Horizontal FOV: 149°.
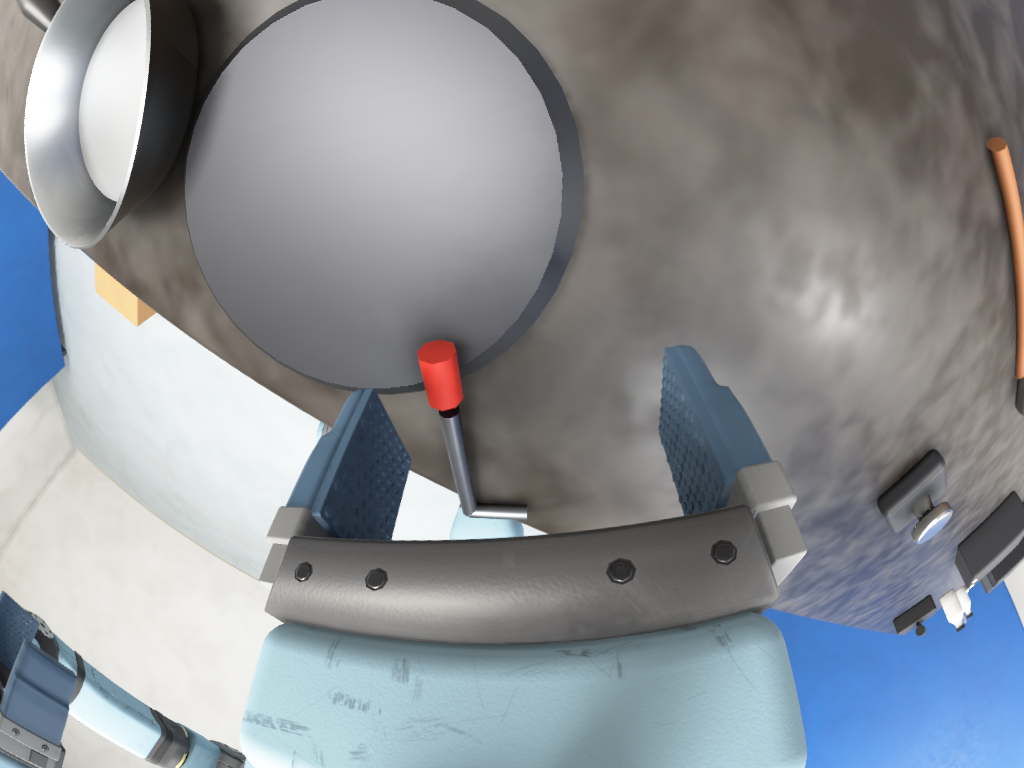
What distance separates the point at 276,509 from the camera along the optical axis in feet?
6.458

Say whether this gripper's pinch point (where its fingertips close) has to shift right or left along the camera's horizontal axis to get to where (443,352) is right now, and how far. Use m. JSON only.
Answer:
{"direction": "left", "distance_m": 0.030}

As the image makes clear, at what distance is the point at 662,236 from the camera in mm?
138

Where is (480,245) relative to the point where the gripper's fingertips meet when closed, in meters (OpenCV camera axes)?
(-0.015, -0.059, 0.003)

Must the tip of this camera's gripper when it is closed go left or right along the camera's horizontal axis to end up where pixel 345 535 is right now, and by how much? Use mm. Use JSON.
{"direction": "left", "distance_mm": 49}

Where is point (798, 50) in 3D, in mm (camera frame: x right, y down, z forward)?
(114, -133, 82)

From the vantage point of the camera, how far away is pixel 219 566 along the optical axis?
8.722 ft

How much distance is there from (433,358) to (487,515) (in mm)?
124

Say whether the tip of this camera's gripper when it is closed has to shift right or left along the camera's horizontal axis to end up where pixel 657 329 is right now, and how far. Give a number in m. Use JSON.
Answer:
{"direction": "right", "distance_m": 0.060}

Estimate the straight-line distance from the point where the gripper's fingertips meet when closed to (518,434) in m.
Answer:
0.072

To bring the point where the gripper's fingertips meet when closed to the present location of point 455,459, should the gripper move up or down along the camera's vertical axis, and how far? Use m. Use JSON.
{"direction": "down", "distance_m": 0.029}

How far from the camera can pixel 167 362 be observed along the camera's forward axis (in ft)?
4.521

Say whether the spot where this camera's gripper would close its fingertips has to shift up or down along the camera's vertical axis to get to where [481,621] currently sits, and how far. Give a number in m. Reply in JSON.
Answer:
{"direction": "down", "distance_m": 0.028}

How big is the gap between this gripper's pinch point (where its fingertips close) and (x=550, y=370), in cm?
5.1

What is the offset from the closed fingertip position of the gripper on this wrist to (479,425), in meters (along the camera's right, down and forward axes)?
(-0.020, 0.012, 0.068)

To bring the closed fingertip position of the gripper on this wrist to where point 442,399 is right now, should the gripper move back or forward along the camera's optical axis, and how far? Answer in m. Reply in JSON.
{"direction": "forward", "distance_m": 0.026}

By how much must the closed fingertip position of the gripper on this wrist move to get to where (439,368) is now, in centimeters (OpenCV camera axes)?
(-3.1, -1.5, 1.6)

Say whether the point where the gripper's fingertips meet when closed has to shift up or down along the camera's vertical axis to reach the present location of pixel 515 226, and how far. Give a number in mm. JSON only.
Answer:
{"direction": "up", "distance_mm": 65}
